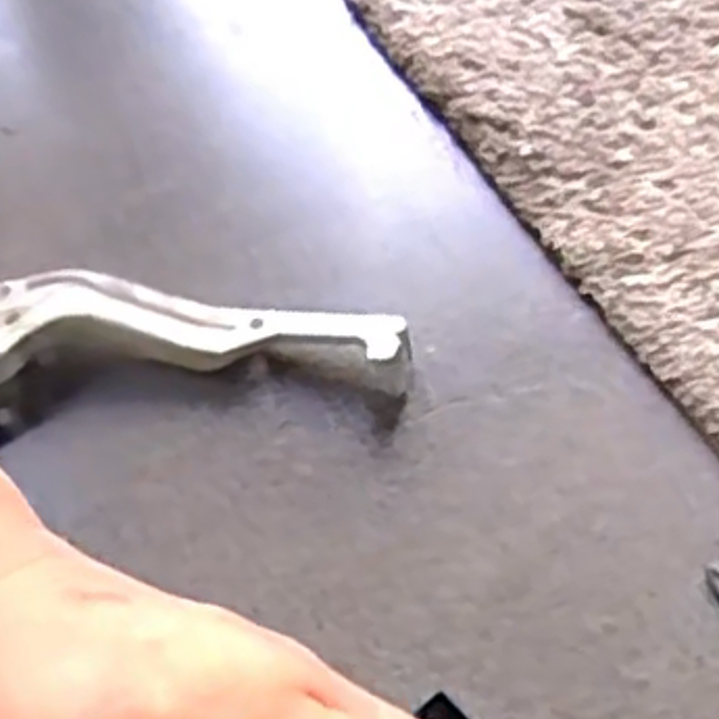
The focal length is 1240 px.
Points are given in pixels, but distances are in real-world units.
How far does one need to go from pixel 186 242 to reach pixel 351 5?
22.1 cm

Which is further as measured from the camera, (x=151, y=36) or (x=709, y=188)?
(x=151, y=36)

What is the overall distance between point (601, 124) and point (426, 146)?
0.12m

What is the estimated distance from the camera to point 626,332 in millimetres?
761

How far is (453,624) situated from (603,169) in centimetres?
31.6

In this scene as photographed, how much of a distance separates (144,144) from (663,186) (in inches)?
13.54

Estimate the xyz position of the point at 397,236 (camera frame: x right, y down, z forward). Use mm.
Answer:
(25, -81, 823)

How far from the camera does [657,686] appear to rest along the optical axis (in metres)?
0.67

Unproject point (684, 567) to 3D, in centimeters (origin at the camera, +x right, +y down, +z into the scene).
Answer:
(18.5, 11.8, 69.9)

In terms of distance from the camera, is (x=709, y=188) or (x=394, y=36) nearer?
(x=709, y=188)

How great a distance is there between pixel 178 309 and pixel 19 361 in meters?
0.10

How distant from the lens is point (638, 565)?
0.70 m

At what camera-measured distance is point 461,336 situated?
30.72 inches

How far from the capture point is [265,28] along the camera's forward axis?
0.91 meters

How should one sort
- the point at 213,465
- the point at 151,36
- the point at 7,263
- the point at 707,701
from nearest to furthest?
the point at 707,701 < the point at 213,465 < the point at 7,263 < the point at 151,36

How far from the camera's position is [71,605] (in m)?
0.27

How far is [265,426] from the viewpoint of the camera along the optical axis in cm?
75.6

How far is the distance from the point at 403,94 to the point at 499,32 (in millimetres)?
79

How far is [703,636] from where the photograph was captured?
0.68 m

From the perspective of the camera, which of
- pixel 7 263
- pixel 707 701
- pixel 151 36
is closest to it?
pixel 707 701

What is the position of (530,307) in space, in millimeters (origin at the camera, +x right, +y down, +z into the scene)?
(109, -33, 788)

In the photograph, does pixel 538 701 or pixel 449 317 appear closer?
pixel 538 701

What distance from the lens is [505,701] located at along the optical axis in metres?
0.67
